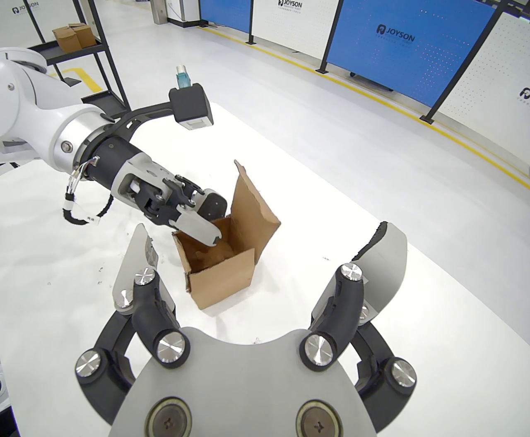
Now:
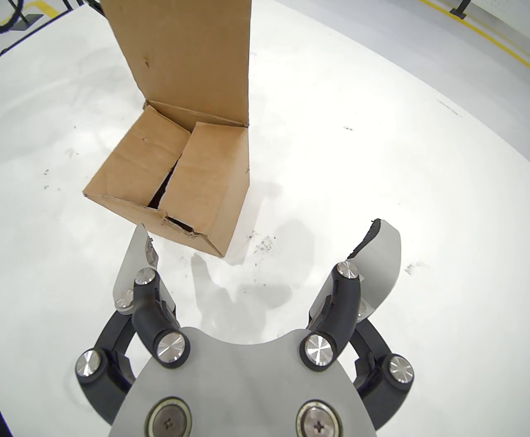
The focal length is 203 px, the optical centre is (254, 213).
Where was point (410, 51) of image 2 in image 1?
[386, 152]
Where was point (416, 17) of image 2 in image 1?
[391, 124]
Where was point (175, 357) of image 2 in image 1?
on the gripper
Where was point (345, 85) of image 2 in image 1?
[328, 222]
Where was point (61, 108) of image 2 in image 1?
[120, 218]
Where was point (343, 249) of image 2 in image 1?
hidden
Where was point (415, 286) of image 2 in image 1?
hidden
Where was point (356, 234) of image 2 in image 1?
hidden
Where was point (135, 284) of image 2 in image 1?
on the gripper
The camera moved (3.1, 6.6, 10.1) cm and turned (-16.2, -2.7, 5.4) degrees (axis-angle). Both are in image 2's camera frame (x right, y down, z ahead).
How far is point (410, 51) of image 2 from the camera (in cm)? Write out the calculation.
Same point in image 1: (386, 152)
Lens distortion: too large to triangulate
Depth: about 116.7 cm
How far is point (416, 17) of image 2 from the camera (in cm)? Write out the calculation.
Same point in image 1: (391, 124)
Lens distortion: too large to triangulate
Depth: about 129.7 cm
